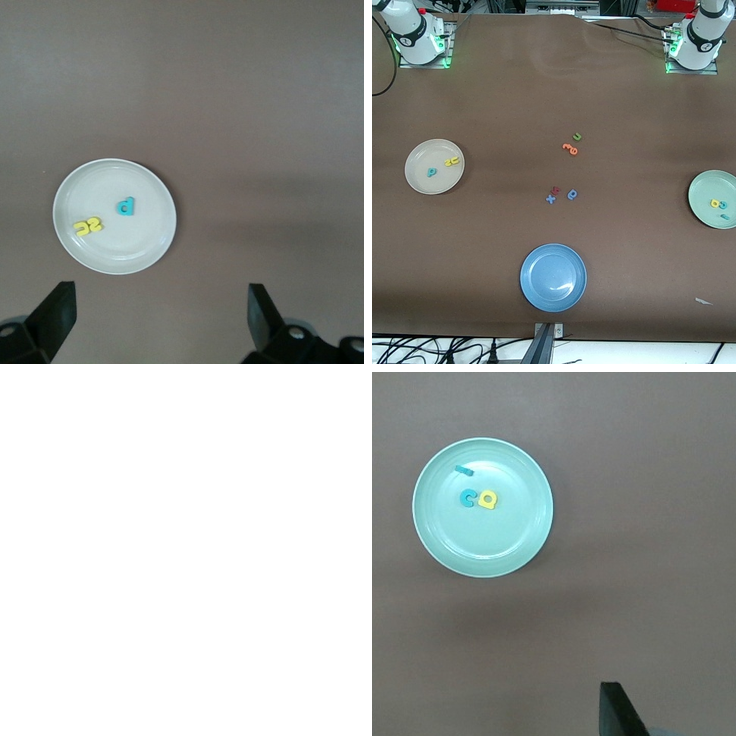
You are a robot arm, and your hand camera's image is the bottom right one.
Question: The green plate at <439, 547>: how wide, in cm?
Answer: 19.8

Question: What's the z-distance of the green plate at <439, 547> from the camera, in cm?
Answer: 57.5

